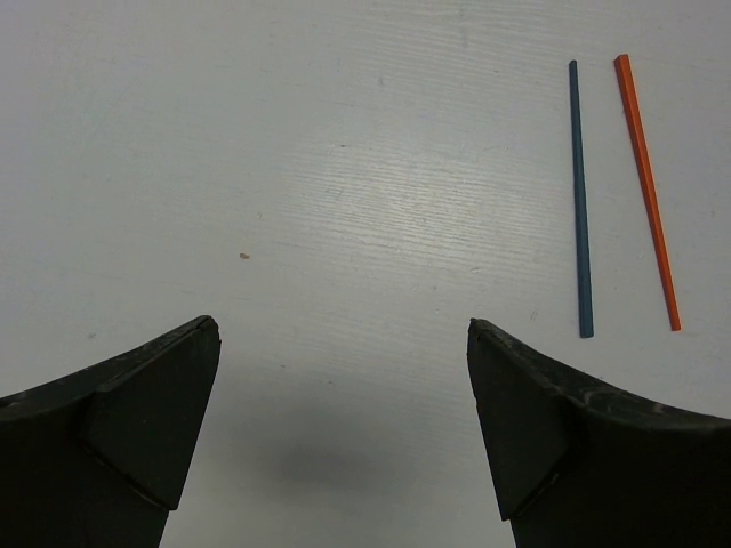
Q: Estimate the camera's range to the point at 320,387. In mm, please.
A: About 304 mm.
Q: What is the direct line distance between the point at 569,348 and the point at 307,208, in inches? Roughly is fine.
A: roughly 8 in
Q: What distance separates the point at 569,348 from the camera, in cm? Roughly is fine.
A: 30 cm.
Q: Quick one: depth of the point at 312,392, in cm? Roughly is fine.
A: Somewhere near 30 cm.
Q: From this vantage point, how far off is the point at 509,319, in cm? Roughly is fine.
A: The camera is 30 cm from the point at 509,319.
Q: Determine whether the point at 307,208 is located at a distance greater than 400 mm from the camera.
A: No
